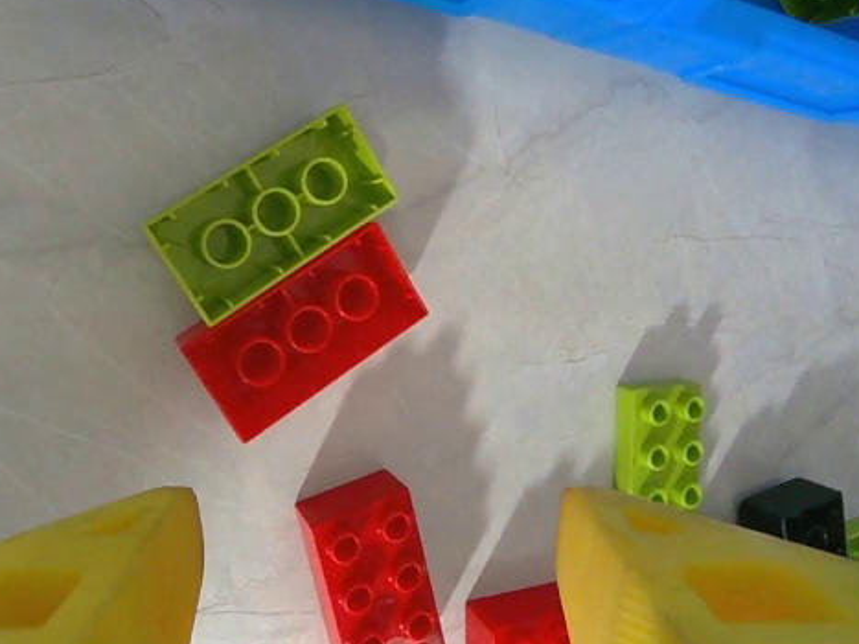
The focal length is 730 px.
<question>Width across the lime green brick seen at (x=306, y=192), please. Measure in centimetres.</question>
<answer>3.1</answer>
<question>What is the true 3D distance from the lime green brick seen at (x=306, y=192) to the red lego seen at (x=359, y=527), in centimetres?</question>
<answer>9.8</answer>
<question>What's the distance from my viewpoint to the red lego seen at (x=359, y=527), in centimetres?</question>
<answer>20.9</answer>
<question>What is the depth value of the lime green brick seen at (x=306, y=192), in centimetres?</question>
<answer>19.7</answer>
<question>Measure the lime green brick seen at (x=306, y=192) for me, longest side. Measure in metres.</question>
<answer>0.064</answer>
